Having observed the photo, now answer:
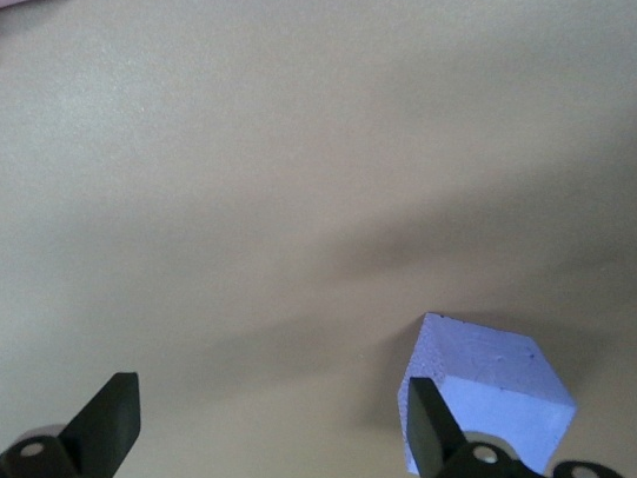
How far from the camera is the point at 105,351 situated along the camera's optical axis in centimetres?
28.4

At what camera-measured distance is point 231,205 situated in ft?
0.808

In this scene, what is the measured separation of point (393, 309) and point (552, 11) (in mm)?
166

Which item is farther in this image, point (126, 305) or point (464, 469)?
point (126, 305)

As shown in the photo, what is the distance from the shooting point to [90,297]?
27.2 centimetres

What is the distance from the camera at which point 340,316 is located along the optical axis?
0.265 meters

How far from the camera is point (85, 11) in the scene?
21.7 centimetres

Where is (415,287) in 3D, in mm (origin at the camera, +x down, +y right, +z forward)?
(27, 53, 257)

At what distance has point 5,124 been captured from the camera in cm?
23.8

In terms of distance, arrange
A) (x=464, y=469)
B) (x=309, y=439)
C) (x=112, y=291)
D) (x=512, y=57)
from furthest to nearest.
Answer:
(x=309, y=439)
(x=112, y=291)
(x=512, y=57)
(x=464, y=469)

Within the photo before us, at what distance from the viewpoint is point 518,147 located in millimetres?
227

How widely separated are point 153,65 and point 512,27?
6.81 inches

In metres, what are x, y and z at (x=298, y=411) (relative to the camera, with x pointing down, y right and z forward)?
(0.109, -0.013, 0.290)

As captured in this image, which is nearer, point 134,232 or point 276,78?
point 276,78

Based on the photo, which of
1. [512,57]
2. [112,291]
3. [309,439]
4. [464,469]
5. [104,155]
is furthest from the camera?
[309,439]

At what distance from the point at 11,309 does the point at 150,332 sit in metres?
0.090

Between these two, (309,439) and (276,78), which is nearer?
(276,78)

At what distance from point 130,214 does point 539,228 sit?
8.72 inches

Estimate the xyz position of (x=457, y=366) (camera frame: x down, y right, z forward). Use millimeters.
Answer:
(60, 65, 217)

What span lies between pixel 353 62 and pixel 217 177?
0.299ft

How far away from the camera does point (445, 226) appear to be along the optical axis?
0.799 ft

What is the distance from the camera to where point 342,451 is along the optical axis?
0.982 feet

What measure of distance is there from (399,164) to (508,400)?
0.401 feet
